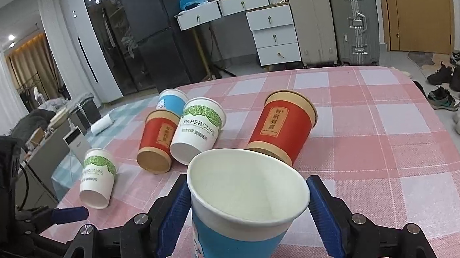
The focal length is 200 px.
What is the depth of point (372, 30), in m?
1.157
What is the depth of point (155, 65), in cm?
188.9
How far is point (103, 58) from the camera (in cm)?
210.3
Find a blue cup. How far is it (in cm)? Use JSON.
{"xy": [239, 240], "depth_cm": 8.4}
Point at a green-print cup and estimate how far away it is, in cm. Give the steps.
Pixel: (202, 122)
Edges: (186, 164), (210, 99)
Size in the image = sqrt((210 - 186)**2 + (164 - 99)**2) = 69 px
Physical size ~ 10.2 cm
Depth = focal length * physical size / size in the image = 200 * 10.2 / 69 = 29.6 cm
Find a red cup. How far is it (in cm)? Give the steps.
Pixel: (286, 122)
Edges: (260, 116), (308, 135)
Size in the image = sqrt((308 - 260)**2 + (135 - 116)**2) = 52 px
Physical size ~ 5.9 cm
Depth = focal length * physical size / size in the image = 200 * 5.9 / 52 = 22.7 cm
